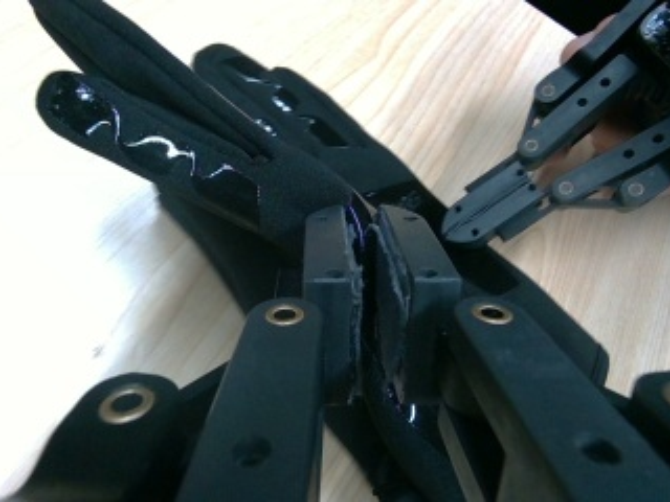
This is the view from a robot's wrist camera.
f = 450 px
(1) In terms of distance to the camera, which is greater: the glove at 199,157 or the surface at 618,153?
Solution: The surface at 618,153.
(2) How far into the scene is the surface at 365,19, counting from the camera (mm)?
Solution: 278 mm.
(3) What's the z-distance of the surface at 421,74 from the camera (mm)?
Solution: 268 mm.
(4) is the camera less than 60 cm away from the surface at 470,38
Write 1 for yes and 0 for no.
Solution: 1
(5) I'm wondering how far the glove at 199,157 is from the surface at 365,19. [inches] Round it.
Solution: 8 in.
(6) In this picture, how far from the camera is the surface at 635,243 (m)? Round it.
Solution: 0.25 m.
